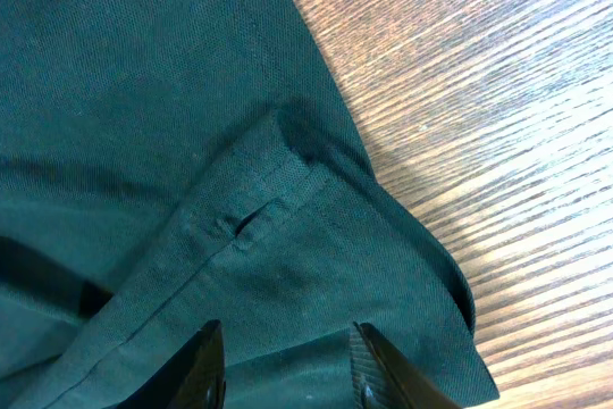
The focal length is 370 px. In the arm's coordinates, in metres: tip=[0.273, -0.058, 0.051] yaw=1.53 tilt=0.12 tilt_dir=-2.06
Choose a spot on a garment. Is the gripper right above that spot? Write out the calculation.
Garment: pixel (164, 202)
Going straight down, the gripper lands at: (311, 237)
Gap right in the image ≈ -0.064 m
Gap up in the image ≈ 0.009 m
Image right, in the arm's axes = (cos(yaw), sin(yaw)) = (cos(1.53), sin(1.53)) = (0.041, 0.999)
Image up, in the arm's axes = (-sin(yaw), cos(yaw)) = (-0.999, 0.041)
Move = gap right × image right + gap up × image up = -0.064 × (0.041, 0.999) + 0.009 × (-0.999, 0.041) = (-0.012, -0.064) m
Goal = tip + move = (0.273, -0.058) + (-0.012, -0.064) = (0.261, -0.122) m
Length of the move = √((-0.012)² + (-0.064)²) = 0.065 m
Lined up (within 0.02 m)? 0.065 ≥ 0.02, so no
